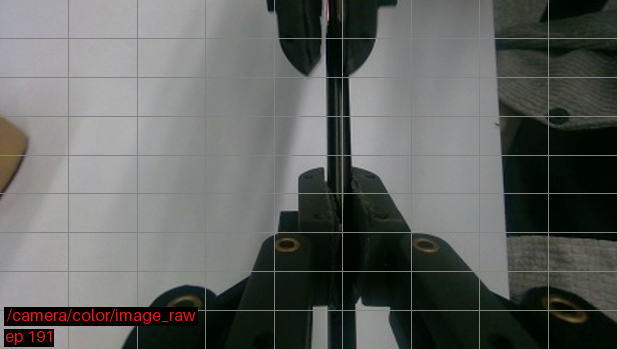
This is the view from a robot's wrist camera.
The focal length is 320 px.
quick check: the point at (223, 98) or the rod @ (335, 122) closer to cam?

rod @ (335, 122)

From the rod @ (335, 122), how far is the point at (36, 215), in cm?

21.5

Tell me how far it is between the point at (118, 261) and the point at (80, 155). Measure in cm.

8.1

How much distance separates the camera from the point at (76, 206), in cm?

20.1

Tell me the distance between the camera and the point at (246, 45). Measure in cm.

23.6

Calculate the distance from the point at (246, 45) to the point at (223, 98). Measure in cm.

4.7

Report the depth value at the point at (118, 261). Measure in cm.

18.7

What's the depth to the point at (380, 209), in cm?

8.2

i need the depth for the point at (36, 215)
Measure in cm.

20.0

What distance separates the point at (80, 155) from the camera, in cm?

21.3

